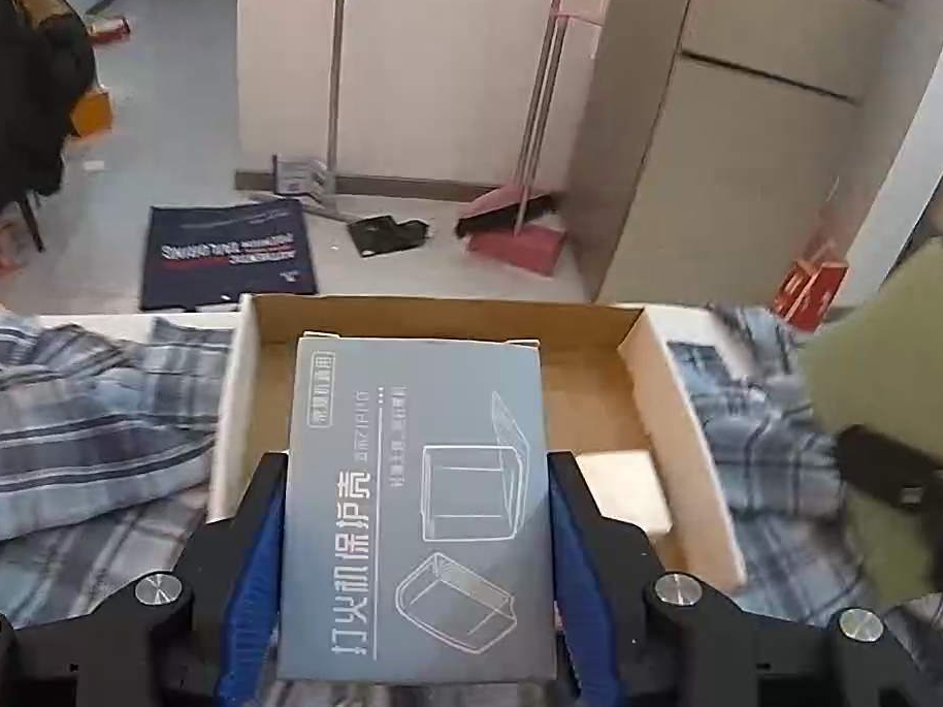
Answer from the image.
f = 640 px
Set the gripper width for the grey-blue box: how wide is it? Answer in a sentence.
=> I'd put it at 4.4cm.
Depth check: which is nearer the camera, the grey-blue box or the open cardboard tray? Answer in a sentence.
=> The grey-blue box is closer to the camera.
